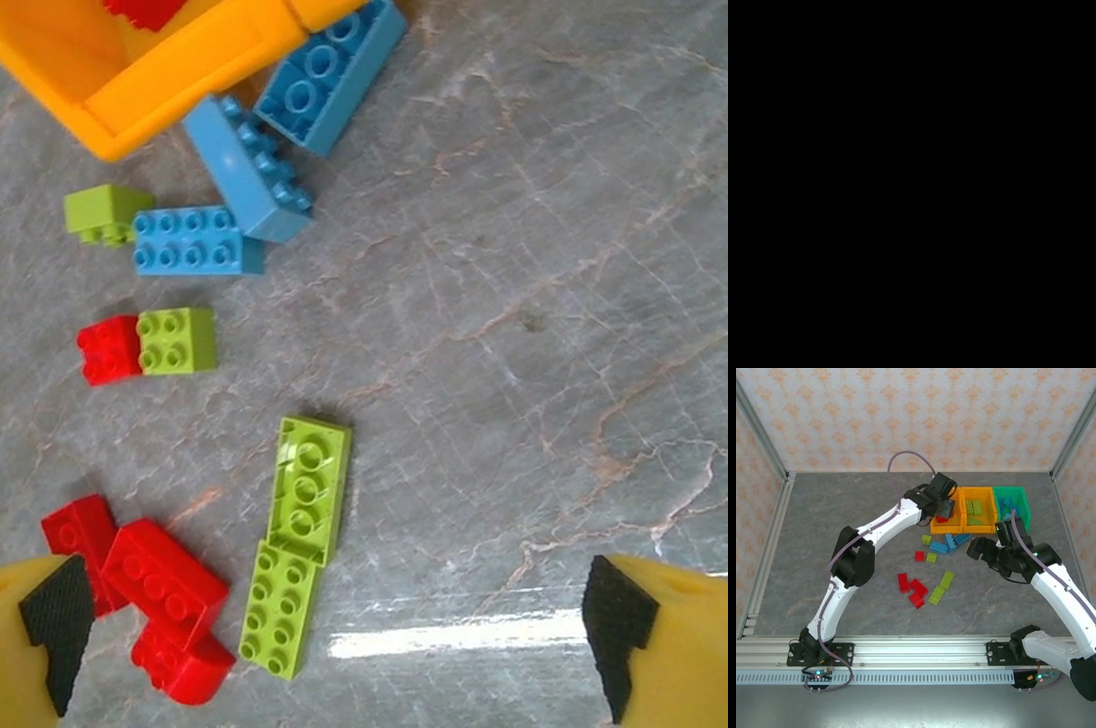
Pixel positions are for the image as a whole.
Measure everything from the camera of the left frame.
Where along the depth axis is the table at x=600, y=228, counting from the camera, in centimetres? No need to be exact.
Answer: about 23 centimetres
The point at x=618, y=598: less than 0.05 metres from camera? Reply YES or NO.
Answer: NO
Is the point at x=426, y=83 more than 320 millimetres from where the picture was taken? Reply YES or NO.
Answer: NO
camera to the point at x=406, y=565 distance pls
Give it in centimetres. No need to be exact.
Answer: about 27 centimetres
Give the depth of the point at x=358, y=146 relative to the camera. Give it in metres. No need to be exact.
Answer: about 0.26 metres
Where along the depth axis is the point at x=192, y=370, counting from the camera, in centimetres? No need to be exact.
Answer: about 28 centimetres
